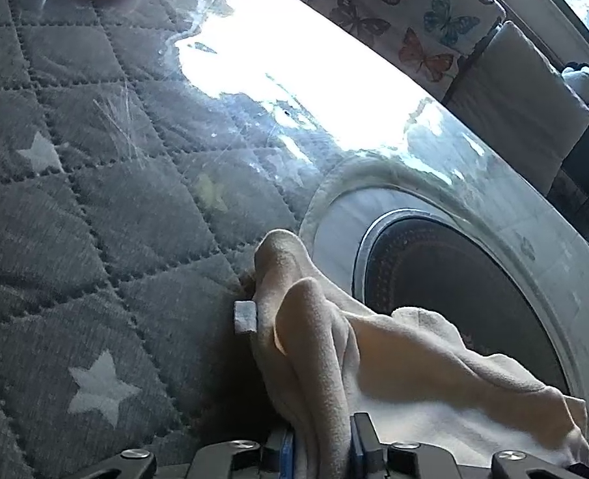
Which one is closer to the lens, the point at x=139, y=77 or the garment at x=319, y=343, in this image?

garment at x=319, y=343

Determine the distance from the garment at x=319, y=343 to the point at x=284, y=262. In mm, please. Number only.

53

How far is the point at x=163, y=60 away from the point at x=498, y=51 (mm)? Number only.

1745

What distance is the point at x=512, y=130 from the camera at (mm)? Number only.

1761

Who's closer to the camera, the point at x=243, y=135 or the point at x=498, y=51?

point at x=243, y=135

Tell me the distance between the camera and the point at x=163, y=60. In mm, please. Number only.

266

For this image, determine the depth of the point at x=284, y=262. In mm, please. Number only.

193

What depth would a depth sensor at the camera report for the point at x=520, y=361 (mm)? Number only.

318

